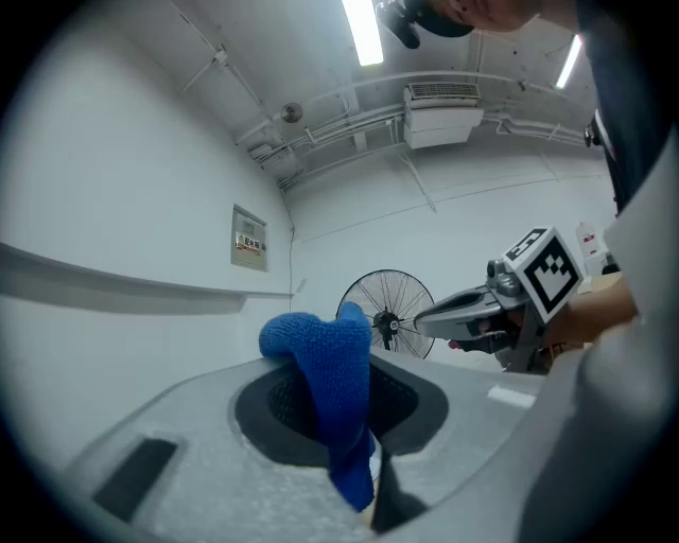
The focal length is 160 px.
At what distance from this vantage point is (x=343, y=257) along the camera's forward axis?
186.5 cm

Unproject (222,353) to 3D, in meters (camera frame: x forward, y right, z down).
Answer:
(0.899, -0.826, 0.605)

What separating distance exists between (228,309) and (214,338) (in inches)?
9.97

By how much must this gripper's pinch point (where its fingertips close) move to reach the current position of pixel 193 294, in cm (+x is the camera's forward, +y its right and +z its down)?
(71.0, -95.5, 11.8)

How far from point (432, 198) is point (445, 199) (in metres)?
0.158

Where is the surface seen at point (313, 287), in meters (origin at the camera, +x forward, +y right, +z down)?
(1.896, -0.313, 0.239)

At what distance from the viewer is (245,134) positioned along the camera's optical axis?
1223mm

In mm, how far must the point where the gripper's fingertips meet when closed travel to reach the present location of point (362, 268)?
1688

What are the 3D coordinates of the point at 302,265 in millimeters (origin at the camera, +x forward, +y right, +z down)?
(1947, -453, -30)

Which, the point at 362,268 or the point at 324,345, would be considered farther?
the point at 362,268

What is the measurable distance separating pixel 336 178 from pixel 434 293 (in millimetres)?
1906

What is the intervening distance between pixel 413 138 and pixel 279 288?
2.316 m

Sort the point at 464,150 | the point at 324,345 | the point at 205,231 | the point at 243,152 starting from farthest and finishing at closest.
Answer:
the point at 464,150, the point at 243,152, the point at 205,231, the point at 324,345

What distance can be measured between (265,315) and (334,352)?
1.571m

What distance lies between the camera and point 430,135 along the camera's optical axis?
1.433m

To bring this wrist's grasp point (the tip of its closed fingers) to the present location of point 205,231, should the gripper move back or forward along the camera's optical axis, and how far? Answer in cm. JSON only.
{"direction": "forward", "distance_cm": 77.1}

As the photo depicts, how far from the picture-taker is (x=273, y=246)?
1659 mm

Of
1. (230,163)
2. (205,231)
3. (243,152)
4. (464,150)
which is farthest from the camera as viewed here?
(464,150)

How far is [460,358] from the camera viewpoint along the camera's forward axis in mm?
1275

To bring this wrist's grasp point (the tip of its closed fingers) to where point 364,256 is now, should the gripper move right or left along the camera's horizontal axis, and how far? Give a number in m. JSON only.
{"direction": "right", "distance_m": 0.274}

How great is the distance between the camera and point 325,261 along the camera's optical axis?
1918mm

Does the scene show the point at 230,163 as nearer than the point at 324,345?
No

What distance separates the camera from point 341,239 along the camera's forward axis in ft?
6.271

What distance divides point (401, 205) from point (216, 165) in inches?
75.96

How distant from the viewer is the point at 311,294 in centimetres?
188.9

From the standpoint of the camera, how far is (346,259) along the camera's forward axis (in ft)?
6.068
